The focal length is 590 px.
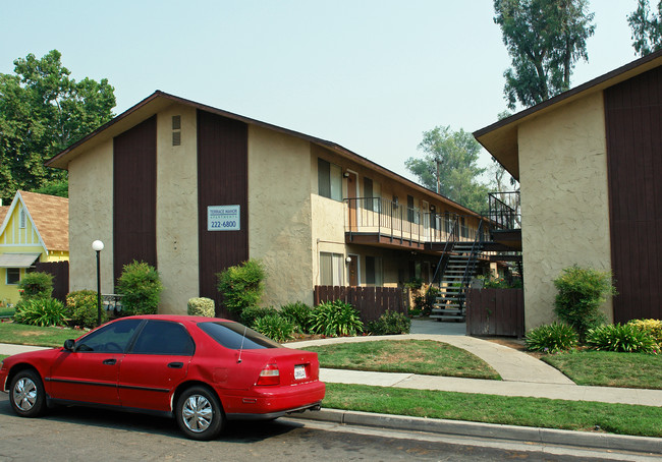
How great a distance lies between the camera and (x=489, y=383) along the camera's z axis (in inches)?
392

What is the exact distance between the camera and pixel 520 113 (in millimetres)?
14547

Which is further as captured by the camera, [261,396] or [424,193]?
[424,193]

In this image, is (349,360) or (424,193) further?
(424,193)

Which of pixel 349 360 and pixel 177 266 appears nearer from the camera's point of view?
pixel 349 360

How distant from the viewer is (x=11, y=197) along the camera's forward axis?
152 feet

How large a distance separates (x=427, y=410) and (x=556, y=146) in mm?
9347

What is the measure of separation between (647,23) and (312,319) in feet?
91.2

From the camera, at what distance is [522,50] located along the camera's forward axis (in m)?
36.1

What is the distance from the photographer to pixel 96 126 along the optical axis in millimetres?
52375

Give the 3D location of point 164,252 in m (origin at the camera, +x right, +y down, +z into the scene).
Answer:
(-5.70, 0.75, 20.14)

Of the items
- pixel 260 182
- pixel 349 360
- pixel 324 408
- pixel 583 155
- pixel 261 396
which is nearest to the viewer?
pixel 261 396

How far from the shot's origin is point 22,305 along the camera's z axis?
1991 centimetres

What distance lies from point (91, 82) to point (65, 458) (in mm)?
52259

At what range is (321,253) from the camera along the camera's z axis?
1844 centimetres

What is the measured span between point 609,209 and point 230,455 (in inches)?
450

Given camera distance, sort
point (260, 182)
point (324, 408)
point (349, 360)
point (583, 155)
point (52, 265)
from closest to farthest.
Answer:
point (324, 408) → point (349, 360) → point (583, 155) → point (260, 182) → point (52, 265)

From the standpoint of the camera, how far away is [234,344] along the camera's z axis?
7211 mm

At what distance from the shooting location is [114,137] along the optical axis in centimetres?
2141

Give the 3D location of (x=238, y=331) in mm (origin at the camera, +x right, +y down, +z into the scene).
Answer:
(-1199, 1305, 7652)

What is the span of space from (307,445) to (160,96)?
15206mm

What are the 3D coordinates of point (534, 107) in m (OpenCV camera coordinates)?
(5.01, -3.05, 14.51)

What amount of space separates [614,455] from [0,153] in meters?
49.8
